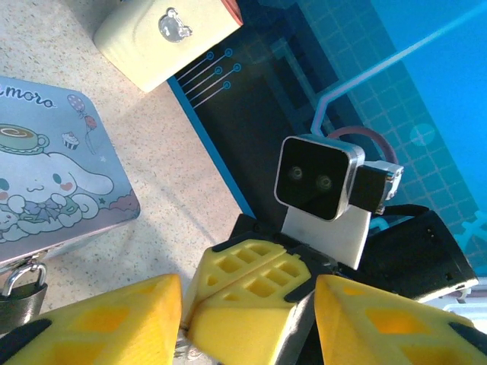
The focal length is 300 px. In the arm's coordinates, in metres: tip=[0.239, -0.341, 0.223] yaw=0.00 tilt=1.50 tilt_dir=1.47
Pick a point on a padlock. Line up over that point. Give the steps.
Padlock: at (20, 302)
Spot straight below the gripper: (187, 315)
Error right in the picture ≈ -0.007 m
Error up in the picture ≈ 0.058 m
Picture right, in the arm's axes = (cos(yaw), sin(yaw)) = (cos(0.00), sin(0.00)) = (1.000, 0.000)
Picture up, in the arm's axes = (-sin(yaw), cos(yaw)) = (0.000, 1.000)
Move = error right * picture right + error up * picture up = -0.007 * (1.000, 0.000) + 0.058 * (0.000, 1.000) = (-0.007, 0.058) m
New position = tip + move = (0.239, -0.341) + (-0.007, 0.058) = (0.232, -0.283) m
Distance to move = sqrt((-0.007)^2 + 0.058^2) = 0.058 m
Already lined up (within 0.02 m)? 0.058 >= 0.02, so no
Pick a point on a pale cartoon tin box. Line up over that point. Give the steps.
Pale cartoon tin box: at (66, 192)
Spot straight below the gripper: (187, 315)
Error right in the picture ≈ -0.038 m
Error up in the picture ≈ 0.112 m
Picture right, in the arm's axes = (cos(yaw), sin(yaw)) = (cos(0.00), sin(0.00)) = (1.000, 0.000)
Picture up, in the arm's axes = (-sin(yaw), cos(yaw)) = (0.000, 1.000)
Move = error right * picture right + error up * picture up = -0.038 * (1.000, 0.000) + 0.112 * (0.000, 1.000) = (-0.038, 0.112) m
New position = tip + move = (0.239, -0.341) + (-0.038, 0.112) = (0.201, -0.229) m
Distance to move = sqrt((-0.038)^2 + 0.112^2) = 0.118 m
Already lined up (within 0.02 m)? 0.118 >= 0.02, so no
